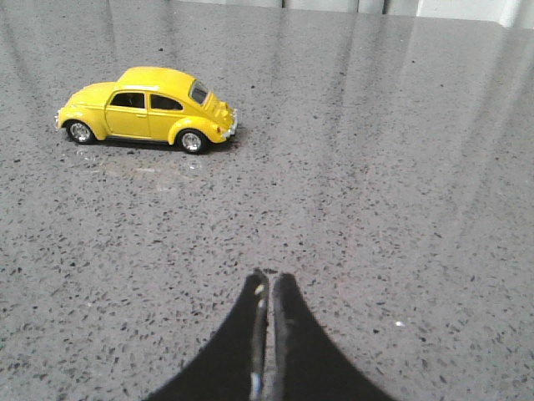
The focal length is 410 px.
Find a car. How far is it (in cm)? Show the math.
Pixel: (146, 109)
Endpoints: (66, 101), (237, 115)
Size in the image = √((237 - 66)² + (115 - 101)²) = 172 px
True size ≈ 10.7 cm
Depth = focal length × true size / size in the image = 410 × 10.7 / 172 = 25.5 cm
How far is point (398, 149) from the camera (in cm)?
28.0
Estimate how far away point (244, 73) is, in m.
0.376
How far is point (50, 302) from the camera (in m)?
0.164
